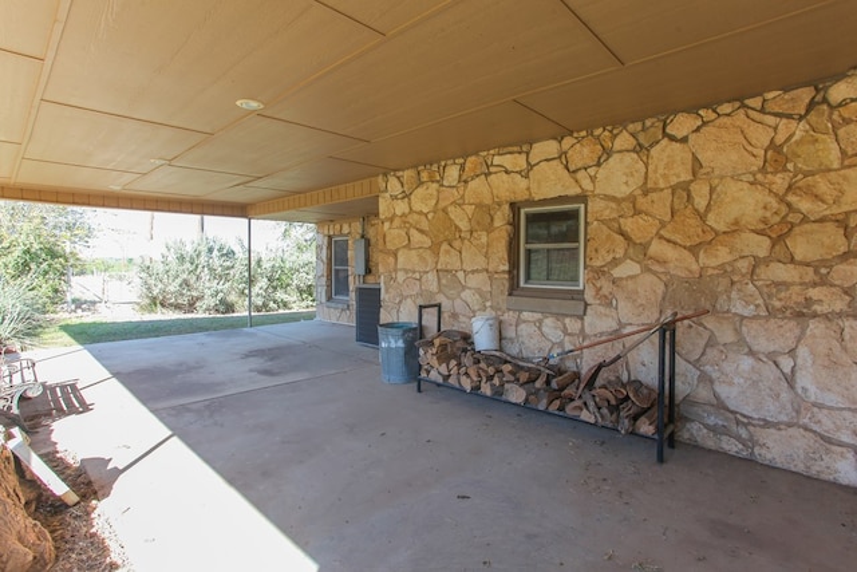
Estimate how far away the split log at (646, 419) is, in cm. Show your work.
Opposite edges: (651, 408), (651, 436)
True size ≈ 19.8 cm
Size in the image = 436 - 408 = 28 px
Focal length ≈ 440 px
Distance from the camera = focal length · true size / size in the image = 440 · 19.8 / 28 = 311.1 cm
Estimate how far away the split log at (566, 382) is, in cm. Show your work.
Opposite edges: (551, 387), (579, 374)
True size ≈ 25.3 cm
Size in the image = √((579 - 551)² + (387 - 374)²) = 31 px
Distance from the camera = focal length · true size / size in the image = 440 · 25.3 / 31 = 359.1 cm
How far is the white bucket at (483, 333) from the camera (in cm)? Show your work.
Opposite edges: (485, 314), (485, 351)
True size ≈ 35.6 cm
Size in the image = 351 - 314 = 37 px
Distance from the camera = focal length · true size / size in the image = 440 · 35.6 / 37 = 423.4 cm
